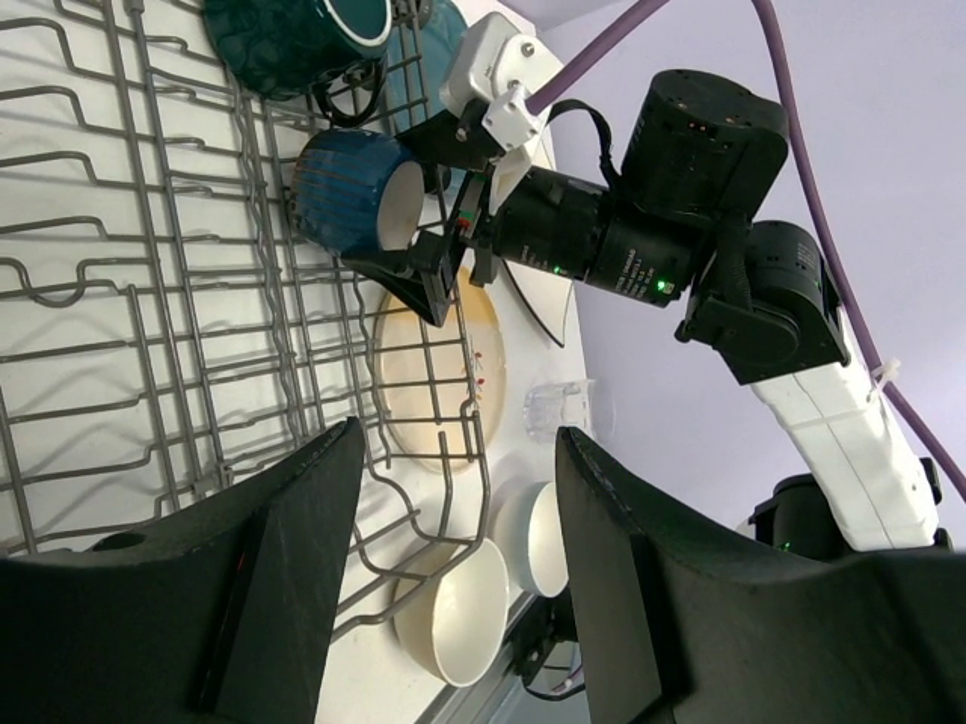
1. Should a hand pushing the blue mug at (x=356, y=181) toward the gripper rest on its right side, camera's view?
no
2. Rotating the picture 90 degrees counterclockwise, which would sit farther left, the blue mug at (x=356, y=181) or the dark teal mug at (x=283, y=46)?
the dark teal mug
